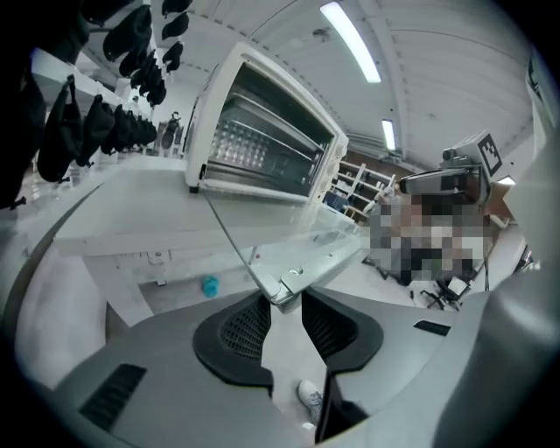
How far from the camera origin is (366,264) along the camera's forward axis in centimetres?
197.8

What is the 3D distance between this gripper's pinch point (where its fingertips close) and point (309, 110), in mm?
349

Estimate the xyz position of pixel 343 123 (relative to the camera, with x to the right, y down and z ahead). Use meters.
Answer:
(1.789, -2.981, 3.212)

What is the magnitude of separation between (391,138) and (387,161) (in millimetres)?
1500

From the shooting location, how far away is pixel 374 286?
1491 mm

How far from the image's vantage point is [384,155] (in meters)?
3.26

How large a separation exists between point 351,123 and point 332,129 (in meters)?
4.15

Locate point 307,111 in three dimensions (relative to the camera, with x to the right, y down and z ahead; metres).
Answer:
(0.056, -0.262, 0.253)

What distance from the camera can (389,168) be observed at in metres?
3.34

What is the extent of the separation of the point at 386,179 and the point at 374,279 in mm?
3111

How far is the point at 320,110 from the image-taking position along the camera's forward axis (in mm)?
254

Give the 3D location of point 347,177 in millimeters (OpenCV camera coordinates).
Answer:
(2154, -1544, 4061)

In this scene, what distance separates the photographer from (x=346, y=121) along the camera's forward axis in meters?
3.03

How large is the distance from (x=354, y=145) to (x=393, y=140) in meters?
1.88

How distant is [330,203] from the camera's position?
2.79m

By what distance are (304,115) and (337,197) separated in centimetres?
268.4

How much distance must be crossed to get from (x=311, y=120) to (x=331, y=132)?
8.1 cm

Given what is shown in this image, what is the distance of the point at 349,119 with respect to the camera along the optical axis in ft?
9.40

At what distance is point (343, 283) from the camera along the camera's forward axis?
55.37 inches
